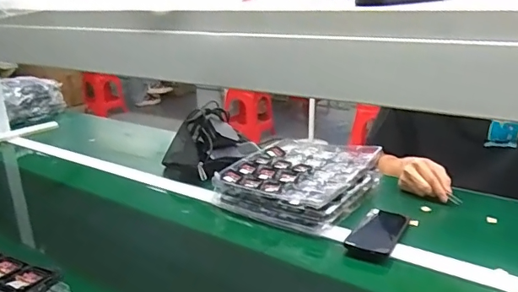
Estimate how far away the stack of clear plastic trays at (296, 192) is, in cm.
100.9
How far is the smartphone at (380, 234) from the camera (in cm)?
84.3
